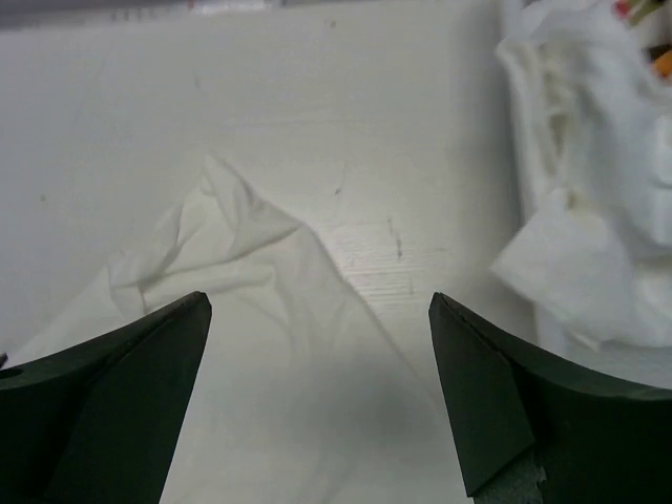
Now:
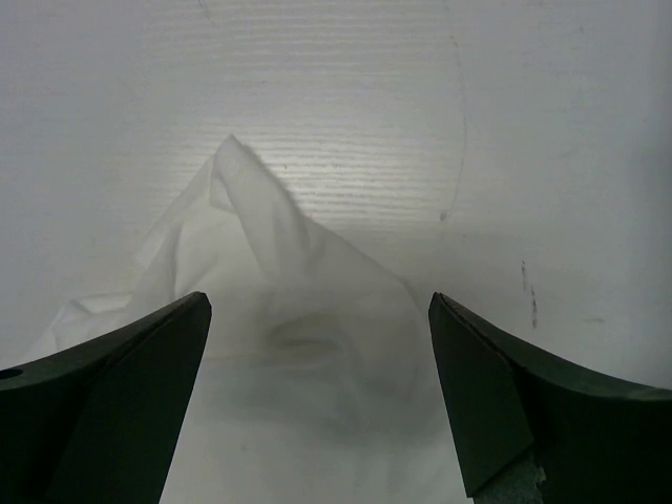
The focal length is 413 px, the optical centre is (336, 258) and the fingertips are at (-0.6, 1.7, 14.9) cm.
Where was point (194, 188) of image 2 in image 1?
[191, 181]
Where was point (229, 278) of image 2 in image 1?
[210, 234]
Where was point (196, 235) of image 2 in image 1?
[192, 209]
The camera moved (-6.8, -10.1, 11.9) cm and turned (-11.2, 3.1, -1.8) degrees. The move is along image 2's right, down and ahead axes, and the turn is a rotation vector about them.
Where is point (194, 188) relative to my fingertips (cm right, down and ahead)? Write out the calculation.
Match in image 1: (191, 181)
Lens distortion: small
Corrected for the turn = (191, 181) rotated by (11.2, -3.1, 1.8) degrees = (160, 85)
Parallax in y = 85 - 188 = -103 px
Pixels from centre = 85 - 258 = -173 px
Depth = (focal length · move down - pixels from centre · move ahead) / parallax = (413 · (-10.1) - (-173) · 11.9) / (-103) = (-4171.3 - (-2058.7)) / (-103) = -2112.6 / (-103) = 20.5 cm
Right of the camera = (x - centre x) · depth / focal length = (194 - 336) · 20.5 / 413 = -7.0 cm
Down from the camera = (y - centre y) · depth / focal length = (188 - 258) · 20.5 / 413 = -3.5 cm
From the fingertips = (right, down, depth) - fingertips = (-7.0, -3.5, 20.5) - (-0.6, 1.7, 14.9) = (-6.4, -5.2, 5.6) cm
Is that point where the fingertips would close? no
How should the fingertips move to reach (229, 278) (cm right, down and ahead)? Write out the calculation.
Match in image 1: (210, 234)
Lens distortion: small
Corrected for the turn = (210, 234) rotated by (11.2, -3.1, 1.8) degrees = (183, 145)
Parallax in y = 145 - 278 = -133 px
Pixels from centre = 145 - 258 = -113 px
Depth = (focal length · move down - pixels from centre · move ahead) / parallax = (413 · (-10.1) - (-113) · 11.9) / (-133) = (-4171.3 - (-1344.7)) / (-133) = -2826.6 / (-133) = 21.3 cm
Right of the camera = (x - centre x) · depth / focal length = (229 - 336) · 21.3 / 413 = -5.5 cm
Down from the camera = (y - centre y) · depth / focal length = (278 - 258) · 21.3 / 413 = 1.0 cm
From the fingertips = (right, down, depth) - fingertips = (-5.5, 1.0, 21.3) - (-0.6, 1.7, 14.9) = (-4.9, -0.7, 6.4) cm
Is that point where the fingertips would close? no
